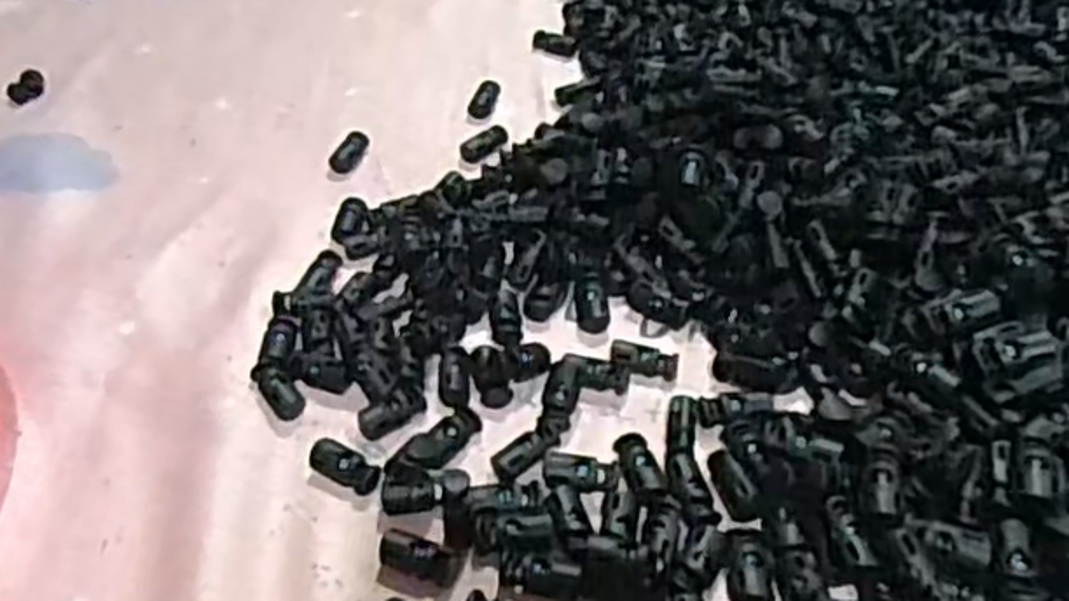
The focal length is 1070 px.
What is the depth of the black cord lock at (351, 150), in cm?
57.6
